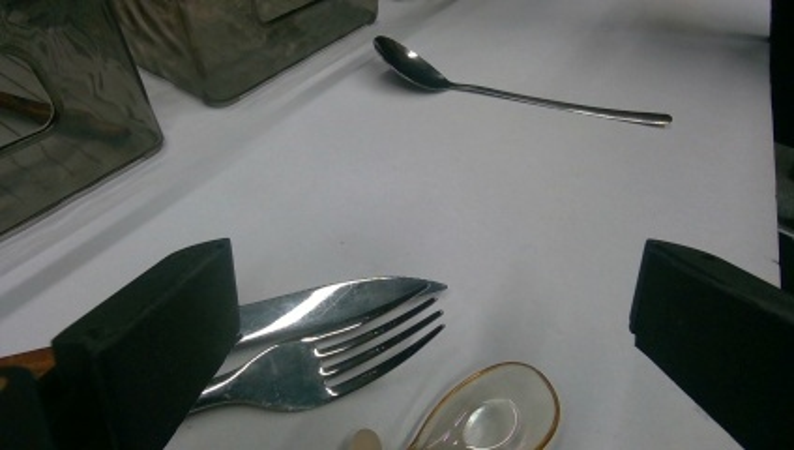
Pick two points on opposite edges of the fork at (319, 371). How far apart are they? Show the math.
Physical size ~ 2.1 cm
Opposite edges: (309, 339), (328, 401)
Size in the image = sqrt((328 - 309)**2 + (401 - 339)**2) = 65 px
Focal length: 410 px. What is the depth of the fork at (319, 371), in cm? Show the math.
Distance from the camera = focal length * physical size / size in the image = 410 * 2.1 / 65 = 13.2 cm
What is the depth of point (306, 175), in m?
0.188
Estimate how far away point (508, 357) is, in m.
0.141
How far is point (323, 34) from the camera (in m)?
0.250
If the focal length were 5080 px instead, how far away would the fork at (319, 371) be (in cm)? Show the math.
Distance from the camera = focal length * physical size / size in the image = 5080 * 2.1 / 65 = 164.1 cm
